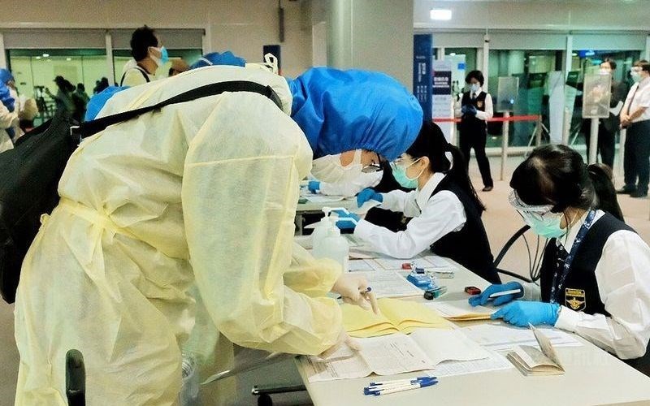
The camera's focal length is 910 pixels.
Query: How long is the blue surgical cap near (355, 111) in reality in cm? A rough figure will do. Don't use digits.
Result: twenty-eight centimetres
